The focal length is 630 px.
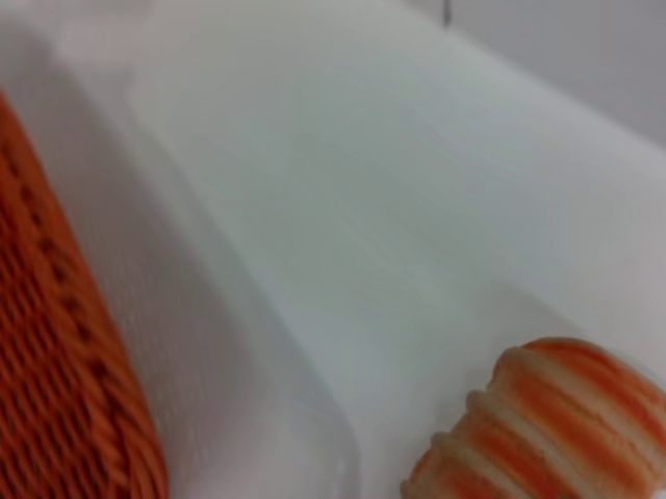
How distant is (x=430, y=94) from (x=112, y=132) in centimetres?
21.6

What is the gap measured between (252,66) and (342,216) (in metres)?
0.13

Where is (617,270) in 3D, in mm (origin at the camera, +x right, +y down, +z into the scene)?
(157, 11, 359)

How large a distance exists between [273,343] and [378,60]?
0.20 metres

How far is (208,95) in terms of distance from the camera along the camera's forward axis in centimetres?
43.1

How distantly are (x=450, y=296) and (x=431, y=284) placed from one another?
1.3cm

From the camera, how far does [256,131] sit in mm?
417

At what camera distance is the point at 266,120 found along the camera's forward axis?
41.9cm

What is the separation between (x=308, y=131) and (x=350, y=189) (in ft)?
0.17

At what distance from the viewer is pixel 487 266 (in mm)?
368

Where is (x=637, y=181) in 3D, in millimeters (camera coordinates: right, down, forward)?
(175, -41, 374)

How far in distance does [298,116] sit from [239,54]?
0.216ft

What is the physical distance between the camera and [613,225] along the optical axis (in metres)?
0.37

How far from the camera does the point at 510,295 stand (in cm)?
36.1

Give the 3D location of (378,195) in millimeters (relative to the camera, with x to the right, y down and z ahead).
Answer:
(24, -34, 392)

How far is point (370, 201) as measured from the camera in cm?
39.1

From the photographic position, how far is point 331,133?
410 mm

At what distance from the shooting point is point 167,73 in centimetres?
44.2
